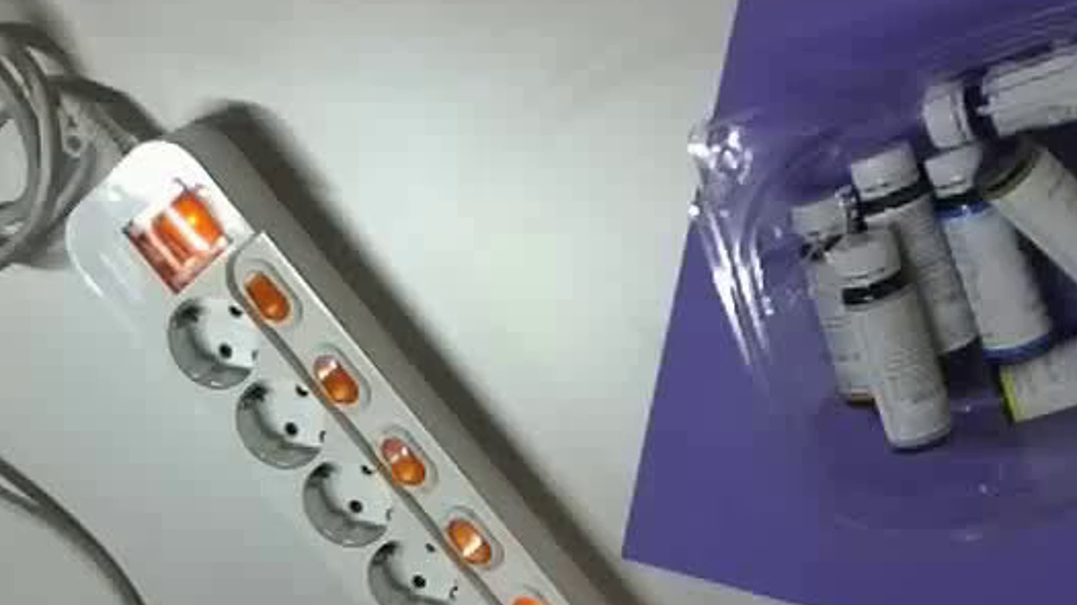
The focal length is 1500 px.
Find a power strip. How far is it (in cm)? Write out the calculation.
Position in the image: (331, 423)
Endpoints: (298, 522), (443, 401)
Span in pixels = √((443 − 298)² + (522 − 401)²) = 189 px
True span ≈ 8.0 cm
Distance = focal length × true span ÷ span in pixels = 1500 × 8.0 ÷ 189 = 63.5 cm
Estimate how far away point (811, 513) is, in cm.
60.3
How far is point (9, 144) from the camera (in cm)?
63.4
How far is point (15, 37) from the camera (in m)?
0.611
